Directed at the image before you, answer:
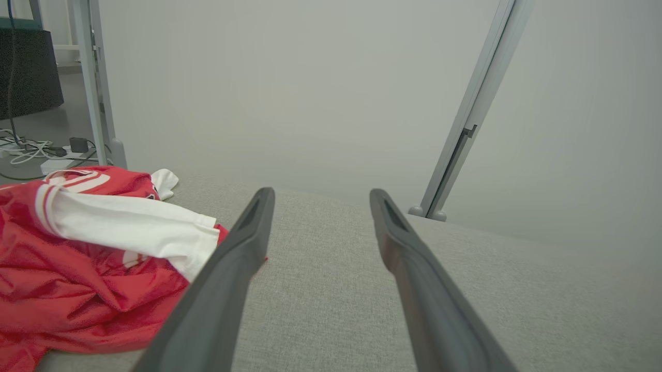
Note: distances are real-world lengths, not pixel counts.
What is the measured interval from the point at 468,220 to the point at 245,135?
707 millimetres

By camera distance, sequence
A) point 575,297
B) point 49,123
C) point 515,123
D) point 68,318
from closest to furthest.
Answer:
point 68,318 → point 575,297 → point 515,123 → point 49,123

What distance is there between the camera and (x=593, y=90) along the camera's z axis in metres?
0.567

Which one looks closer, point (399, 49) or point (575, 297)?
point (575, 297)

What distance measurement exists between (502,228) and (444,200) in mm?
198

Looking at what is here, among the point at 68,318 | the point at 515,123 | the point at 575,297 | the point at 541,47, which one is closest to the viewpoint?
the point at 68,318

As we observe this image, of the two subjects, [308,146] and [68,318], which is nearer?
[68,318]

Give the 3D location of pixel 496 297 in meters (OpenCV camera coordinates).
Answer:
(0.198, 0.142, 0.296)

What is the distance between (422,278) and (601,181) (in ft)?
2.983

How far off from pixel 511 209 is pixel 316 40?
0.708 metres

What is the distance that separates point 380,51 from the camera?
23.74 inches

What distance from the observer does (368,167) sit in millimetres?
726

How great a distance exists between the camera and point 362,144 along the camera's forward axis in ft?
2.300

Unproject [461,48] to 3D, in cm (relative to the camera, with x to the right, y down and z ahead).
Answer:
(30.3, -30.2, 57.7)

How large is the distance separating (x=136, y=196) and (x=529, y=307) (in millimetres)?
473

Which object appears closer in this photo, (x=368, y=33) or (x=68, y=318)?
(x=68, y=318)

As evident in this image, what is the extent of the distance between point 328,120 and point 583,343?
614mm

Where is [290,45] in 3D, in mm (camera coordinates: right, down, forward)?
(-98, -329, 623)

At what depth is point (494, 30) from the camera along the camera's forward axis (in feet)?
1.820

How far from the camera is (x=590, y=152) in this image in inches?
24.51

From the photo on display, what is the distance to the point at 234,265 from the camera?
0.234 feet

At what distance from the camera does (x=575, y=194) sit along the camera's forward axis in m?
0.671

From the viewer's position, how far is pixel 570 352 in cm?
24.2
